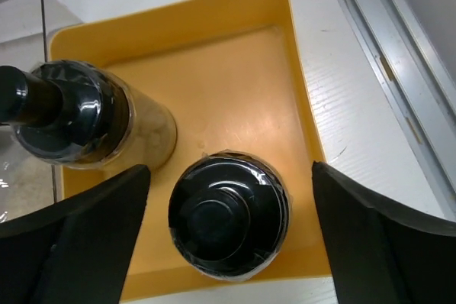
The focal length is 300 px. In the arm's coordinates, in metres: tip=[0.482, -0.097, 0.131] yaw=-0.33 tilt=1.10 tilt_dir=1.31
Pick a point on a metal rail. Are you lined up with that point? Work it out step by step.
Metal rail: pixel (399, 91)
Spot straight below the gripper: (230, 169)
Gap right in the image ≈ 0.127 m
Gap up in the image ≈ 0.073 m
Image right, in the arm's axes = (cos(yaw), sin(yaw)) = (cos(-0.33), sin(-0.33)) = (0.946, -0.324)
Image up, in the arm's axes = (-sin(yaw), cos(yaw)) = (0.324, 0.946)
Move = gap right · image right + gap up · image up = 0.127 · (0.946, -0.324) + 0.073 · (0.324, 0.946) = (0.144, 0.028) m
Target = tip + move = (0.482, -0.097) + (0.144, 0.028) = (0.626, -0.069) m
Distance to move = √(0.144² + 0.028²) = 0.147 m
Lined up (within 0.02 m)? 0.147 ≥ 0.02, so no
